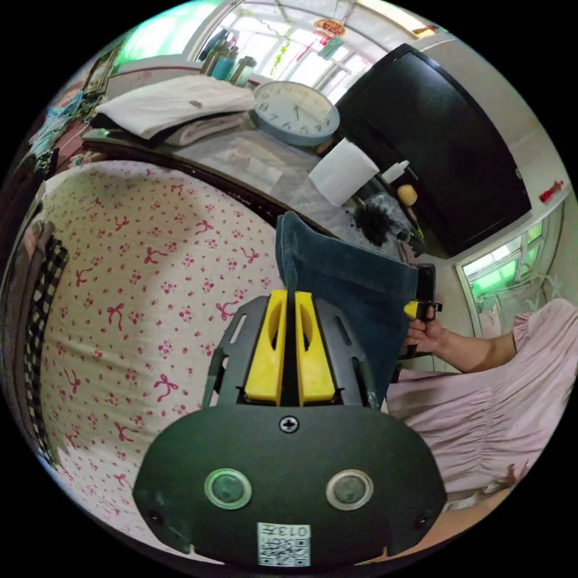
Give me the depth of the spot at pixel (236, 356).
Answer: 7.4cm from the camera.
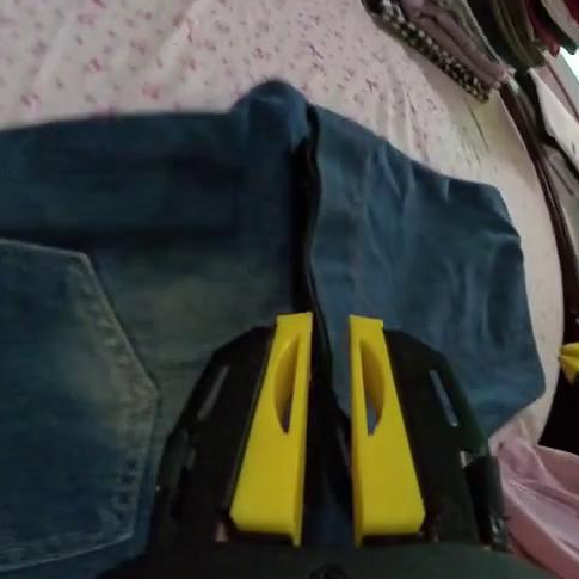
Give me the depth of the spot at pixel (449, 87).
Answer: 53.8cm from the camera.
